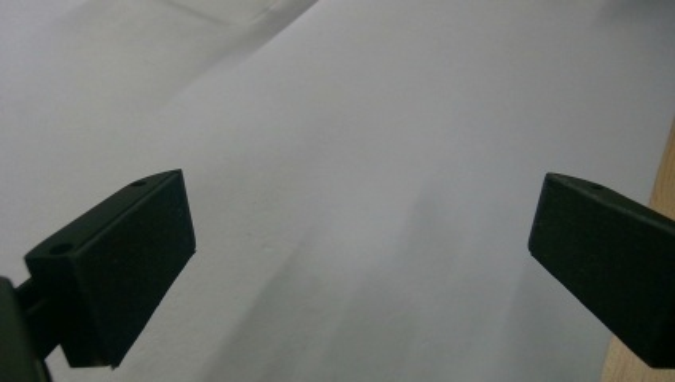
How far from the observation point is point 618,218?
0.067m

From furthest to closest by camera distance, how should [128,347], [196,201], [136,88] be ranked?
[136,88], [196,201], [128,347]

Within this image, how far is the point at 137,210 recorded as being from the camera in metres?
0.072

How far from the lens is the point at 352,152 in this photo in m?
0.167

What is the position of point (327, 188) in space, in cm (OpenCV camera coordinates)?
(-0.5, -0.1, 15.6)

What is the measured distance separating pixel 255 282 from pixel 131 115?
0.394 ft

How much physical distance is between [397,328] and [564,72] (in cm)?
17.3

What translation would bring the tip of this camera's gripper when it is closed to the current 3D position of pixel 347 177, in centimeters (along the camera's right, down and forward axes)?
(-0.5, -0.8, 4.8)

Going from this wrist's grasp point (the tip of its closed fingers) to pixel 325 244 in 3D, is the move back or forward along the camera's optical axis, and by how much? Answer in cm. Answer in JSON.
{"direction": "forward", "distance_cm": 3.0}

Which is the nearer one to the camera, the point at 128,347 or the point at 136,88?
the point at 128,347

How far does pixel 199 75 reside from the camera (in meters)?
0.200

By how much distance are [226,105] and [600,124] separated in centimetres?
19.3

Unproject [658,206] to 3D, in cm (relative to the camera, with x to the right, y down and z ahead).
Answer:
(13.8, 0.6, 14.7)

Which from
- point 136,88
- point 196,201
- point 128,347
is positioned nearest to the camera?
point 128,347

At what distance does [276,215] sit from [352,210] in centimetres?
3.3

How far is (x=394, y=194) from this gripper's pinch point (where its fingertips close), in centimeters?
4.5

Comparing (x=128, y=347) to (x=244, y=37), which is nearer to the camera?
(x=128, y=347)

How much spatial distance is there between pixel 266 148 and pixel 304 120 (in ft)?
0.084

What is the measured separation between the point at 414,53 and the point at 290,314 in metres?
0.163

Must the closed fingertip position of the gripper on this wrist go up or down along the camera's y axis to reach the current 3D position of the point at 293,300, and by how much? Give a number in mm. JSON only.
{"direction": "down", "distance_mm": 39}

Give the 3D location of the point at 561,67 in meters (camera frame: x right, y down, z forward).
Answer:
(0.128, -0.071, 0.196)

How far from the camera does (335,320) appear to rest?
126mm

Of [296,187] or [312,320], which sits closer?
[312,320]

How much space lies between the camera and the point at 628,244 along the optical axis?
0.065m

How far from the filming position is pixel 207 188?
0.517 feet

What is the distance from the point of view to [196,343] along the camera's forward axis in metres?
0.122

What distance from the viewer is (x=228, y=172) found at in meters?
0.162
